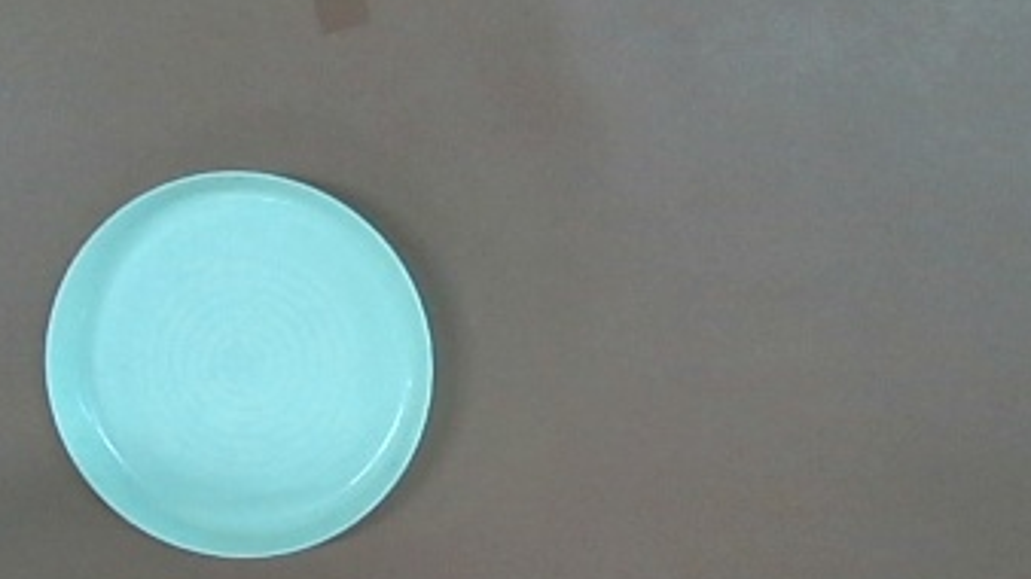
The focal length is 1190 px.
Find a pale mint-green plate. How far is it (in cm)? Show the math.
Pixel: (245, 370)
Opposite edges: (44, 365), (434, 365)
Apparent span = 434 - 44 = 390 px
Real span ≈ 18.7 cm
Depth = focal length × real span / apparent span = 1190 × 18.7 / 390 = 57.1 cm
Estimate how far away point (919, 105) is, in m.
0.545
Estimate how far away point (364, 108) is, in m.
0.557
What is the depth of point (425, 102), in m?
0.556
